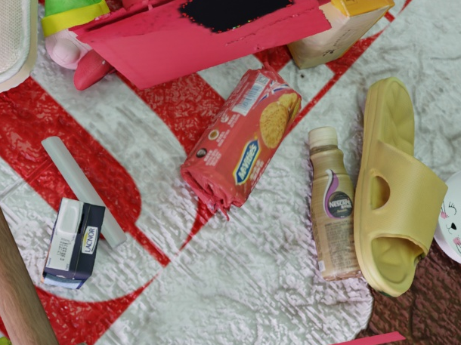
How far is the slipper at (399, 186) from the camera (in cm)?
75.8
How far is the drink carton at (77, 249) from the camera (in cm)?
63.2
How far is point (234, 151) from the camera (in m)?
0.709
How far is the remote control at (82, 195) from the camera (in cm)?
70.1
